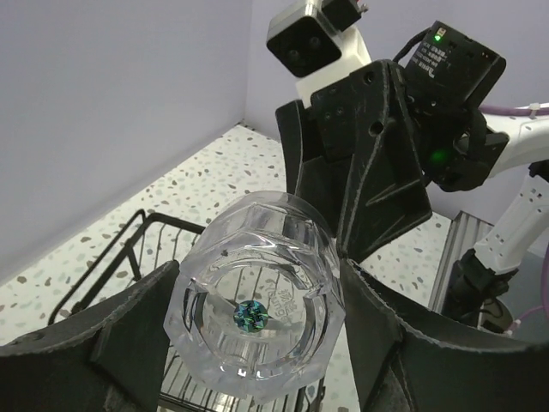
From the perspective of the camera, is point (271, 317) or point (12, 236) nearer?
point (271, 317)

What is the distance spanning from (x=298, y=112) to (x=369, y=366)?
0.556ft

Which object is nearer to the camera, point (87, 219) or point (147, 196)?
point (87, 219)

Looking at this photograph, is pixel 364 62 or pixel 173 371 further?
pixel 173 371

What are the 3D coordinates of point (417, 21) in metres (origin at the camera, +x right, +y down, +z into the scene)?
(0.306, -0.416, 0.738)

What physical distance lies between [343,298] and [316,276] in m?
0.02

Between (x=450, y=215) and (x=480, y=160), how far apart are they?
0.71 m

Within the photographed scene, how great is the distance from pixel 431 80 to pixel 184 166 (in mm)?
760

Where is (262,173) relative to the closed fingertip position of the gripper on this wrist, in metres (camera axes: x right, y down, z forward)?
(-0.042, -0.122, 0.787)

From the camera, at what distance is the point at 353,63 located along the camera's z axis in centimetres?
22.7

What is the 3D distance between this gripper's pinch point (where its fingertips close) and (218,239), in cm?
2.7

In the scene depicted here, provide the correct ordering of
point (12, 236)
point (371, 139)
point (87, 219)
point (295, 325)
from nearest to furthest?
point (295, 325) → point (371, 139) → point (12, 236) → point (87, 219)

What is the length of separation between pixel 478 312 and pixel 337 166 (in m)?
0.64

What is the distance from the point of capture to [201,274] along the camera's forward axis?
0.403 feet

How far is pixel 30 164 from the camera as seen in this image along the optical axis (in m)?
0.58

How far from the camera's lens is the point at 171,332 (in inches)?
4.90

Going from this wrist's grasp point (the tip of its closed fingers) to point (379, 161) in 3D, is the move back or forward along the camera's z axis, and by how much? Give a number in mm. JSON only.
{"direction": "forward", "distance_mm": 48}

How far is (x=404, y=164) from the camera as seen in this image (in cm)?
20.3

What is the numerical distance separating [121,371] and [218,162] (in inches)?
34.74

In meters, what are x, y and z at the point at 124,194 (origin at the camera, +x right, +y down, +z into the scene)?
(-0.373, -0.034, 0.801)

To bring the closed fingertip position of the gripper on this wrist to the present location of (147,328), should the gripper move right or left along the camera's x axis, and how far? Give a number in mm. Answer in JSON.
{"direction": "left", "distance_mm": 35}

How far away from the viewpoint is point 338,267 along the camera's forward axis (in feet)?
0.48

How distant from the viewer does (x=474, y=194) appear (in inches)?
34.59

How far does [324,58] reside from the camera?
23.1 centimetres

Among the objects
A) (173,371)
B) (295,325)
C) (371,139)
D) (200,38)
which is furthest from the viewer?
(200,38)

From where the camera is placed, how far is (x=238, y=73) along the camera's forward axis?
1.00 meters

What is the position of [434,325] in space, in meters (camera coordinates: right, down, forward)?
(0.035, 0.027, 0.076)
